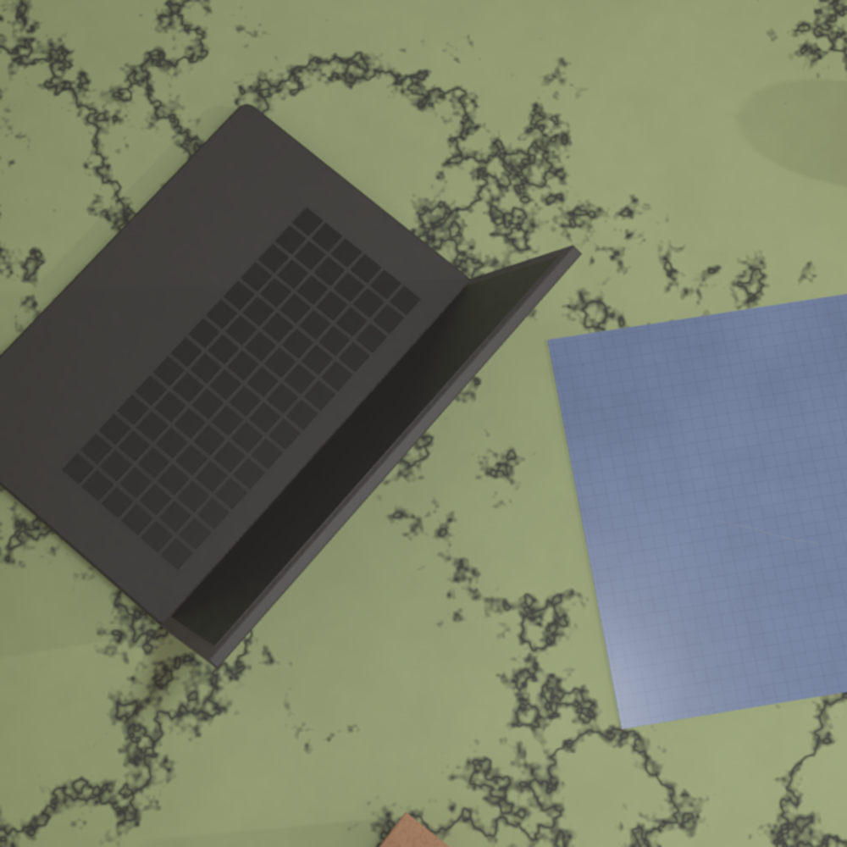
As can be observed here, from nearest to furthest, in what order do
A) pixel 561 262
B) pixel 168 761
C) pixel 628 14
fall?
pixel 561 262 → pixel 168 761 → pixel 628 14

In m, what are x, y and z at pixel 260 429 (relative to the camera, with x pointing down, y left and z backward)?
(0.004, 0.117, -1.206)

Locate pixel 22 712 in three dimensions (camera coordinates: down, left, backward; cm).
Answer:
(20.0, 27.7, -116.4)

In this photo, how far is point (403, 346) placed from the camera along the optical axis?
122.2cm

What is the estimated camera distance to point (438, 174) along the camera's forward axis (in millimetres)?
1271

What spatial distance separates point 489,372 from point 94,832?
0.425 m

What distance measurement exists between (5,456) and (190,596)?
0.567 ft

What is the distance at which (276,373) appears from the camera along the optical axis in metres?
1.216

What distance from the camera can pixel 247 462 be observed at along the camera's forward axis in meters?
1.198

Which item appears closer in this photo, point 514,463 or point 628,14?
point 514,463

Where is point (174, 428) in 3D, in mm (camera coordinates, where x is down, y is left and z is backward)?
(3, 179, -1205)

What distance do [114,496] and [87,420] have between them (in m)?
0.060

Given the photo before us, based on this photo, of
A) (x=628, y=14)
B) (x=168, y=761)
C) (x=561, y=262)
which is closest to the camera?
(x=561, y=262)

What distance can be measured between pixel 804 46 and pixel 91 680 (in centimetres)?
71.7

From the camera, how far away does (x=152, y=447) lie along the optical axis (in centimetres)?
120.1

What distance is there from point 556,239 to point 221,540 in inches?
13.19

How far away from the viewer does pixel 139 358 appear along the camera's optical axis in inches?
47.98

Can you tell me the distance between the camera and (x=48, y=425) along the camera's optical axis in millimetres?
1205

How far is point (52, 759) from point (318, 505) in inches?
11.02

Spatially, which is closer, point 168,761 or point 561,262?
point 561,262

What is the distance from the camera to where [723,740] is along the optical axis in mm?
1162

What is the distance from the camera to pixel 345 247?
48.86 inches
